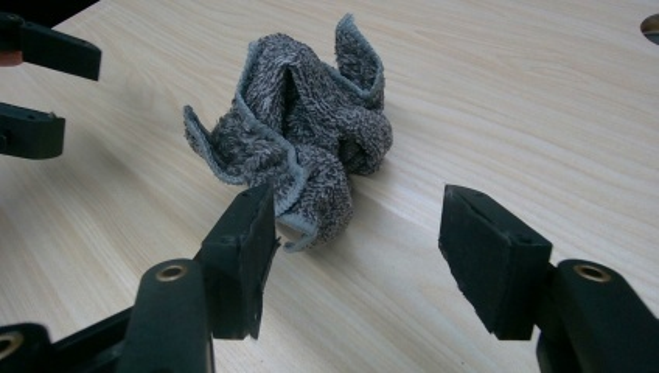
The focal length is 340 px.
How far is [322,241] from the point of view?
0.18m

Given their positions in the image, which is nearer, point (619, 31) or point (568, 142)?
point (568, 142)

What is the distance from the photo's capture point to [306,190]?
16.2 cm

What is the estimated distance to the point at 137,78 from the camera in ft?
1.05

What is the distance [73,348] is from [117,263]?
17.5 cm

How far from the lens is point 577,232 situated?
0.587ft

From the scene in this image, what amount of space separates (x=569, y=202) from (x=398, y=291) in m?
0.11

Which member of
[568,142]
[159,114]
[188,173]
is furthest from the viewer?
[159,114]

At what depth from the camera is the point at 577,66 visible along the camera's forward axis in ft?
0.80

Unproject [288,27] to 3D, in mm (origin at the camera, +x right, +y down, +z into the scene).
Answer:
(-40, -155, 328)

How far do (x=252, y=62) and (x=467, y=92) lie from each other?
156 millimetres

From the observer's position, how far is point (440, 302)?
0.17 meters

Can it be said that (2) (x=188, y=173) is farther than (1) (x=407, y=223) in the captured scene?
Yes

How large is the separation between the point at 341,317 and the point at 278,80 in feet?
0.41

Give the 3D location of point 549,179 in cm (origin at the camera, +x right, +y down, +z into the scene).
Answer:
(13.0, -0.4, 19.8)

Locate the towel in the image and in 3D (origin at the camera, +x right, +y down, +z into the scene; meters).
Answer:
(300,140), at (-0.015, -0.025, 0.183)

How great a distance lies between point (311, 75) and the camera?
0.18 m

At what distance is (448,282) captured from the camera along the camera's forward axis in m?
0.17
